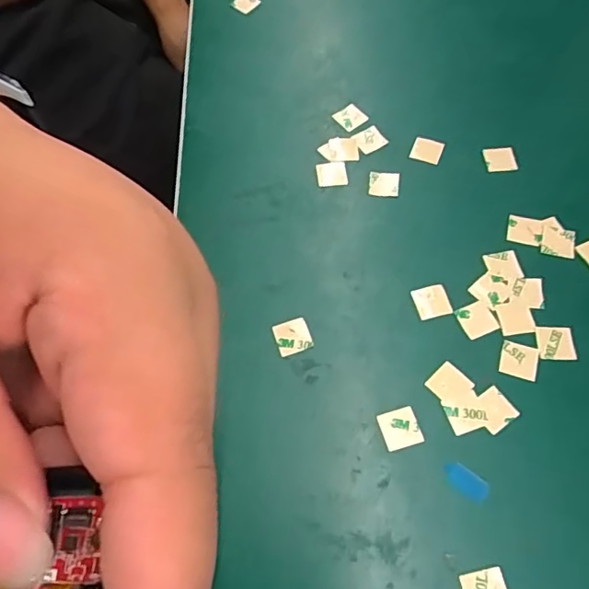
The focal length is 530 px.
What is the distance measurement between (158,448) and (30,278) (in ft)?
0.12

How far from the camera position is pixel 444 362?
23.1 centimetres

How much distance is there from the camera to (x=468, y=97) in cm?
30.6

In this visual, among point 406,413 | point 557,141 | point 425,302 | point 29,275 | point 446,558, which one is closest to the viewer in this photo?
point 29,275

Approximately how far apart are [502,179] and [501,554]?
0.584ft

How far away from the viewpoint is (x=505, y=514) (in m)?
0.20

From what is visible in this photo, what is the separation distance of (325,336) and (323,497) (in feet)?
0.22

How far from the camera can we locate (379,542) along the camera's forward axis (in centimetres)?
20.0

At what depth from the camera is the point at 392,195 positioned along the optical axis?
0.898ft

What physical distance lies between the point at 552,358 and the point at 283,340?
0.12 m

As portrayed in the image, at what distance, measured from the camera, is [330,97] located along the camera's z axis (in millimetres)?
307

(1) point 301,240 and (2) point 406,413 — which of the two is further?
(1) point 301,240

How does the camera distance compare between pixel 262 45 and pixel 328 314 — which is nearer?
pixel 328 314

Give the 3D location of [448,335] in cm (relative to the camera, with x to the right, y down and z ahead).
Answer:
(6.9, 1.8, 23.8)

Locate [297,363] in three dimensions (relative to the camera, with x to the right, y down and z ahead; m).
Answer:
(0.001, 0.030, 0.234)

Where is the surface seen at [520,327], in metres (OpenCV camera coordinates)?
(0.100, 0.015, 0.238)

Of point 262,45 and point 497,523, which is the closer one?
point 497,523

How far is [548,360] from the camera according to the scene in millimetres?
230

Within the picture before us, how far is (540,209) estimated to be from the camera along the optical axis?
267mm

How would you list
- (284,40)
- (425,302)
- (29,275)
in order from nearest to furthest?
(29,275) < (425,302) < (284,40)

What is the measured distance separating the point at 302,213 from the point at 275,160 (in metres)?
0.04

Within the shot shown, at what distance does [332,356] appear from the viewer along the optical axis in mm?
234

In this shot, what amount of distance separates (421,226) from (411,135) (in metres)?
0.06
